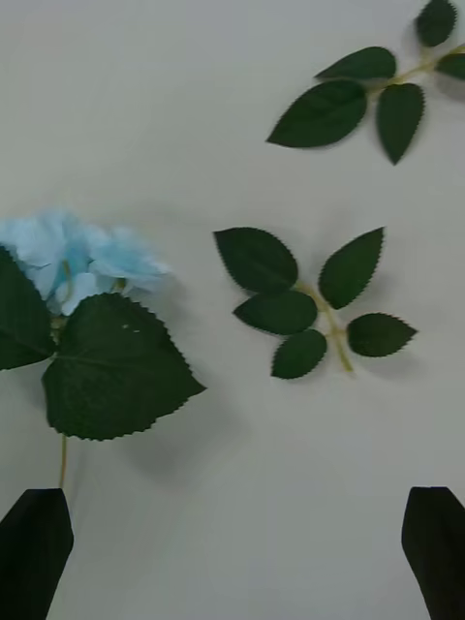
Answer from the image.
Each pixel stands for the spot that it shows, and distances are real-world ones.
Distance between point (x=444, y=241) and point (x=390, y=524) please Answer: 7.5 inches.
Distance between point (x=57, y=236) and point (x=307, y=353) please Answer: 7.1 inches.
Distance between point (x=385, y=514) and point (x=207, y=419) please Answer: 5.2 inches.
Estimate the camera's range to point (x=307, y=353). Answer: 10.1 inches.
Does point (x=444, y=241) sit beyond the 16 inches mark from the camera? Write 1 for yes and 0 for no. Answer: 0
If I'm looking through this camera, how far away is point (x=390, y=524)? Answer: 9.6 inches.
